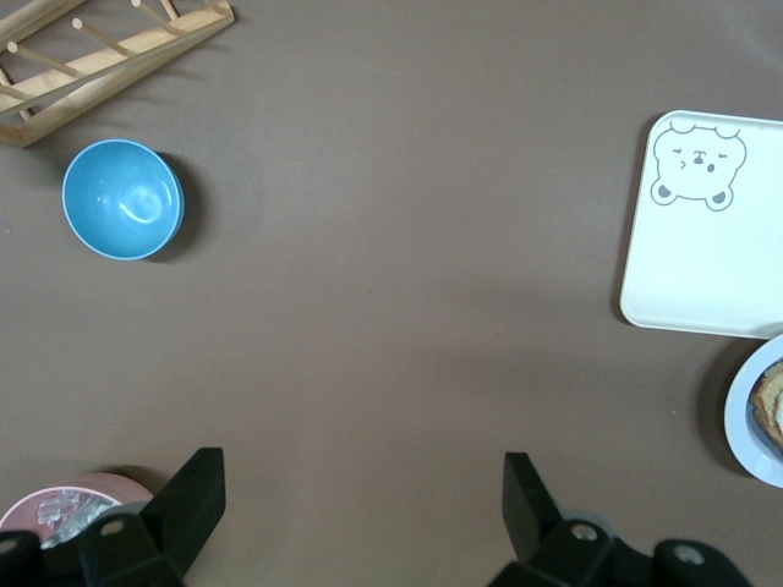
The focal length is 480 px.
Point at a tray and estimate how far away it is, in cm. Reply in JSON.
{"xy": [705, 251], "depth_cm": 59.9}
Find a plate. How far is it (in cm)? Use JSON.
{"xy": [754, 449], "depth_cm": 61.1}
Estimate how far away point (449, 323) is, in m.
0.611
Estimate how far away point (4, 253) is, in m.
0.594
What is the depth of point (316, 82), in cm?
56.7
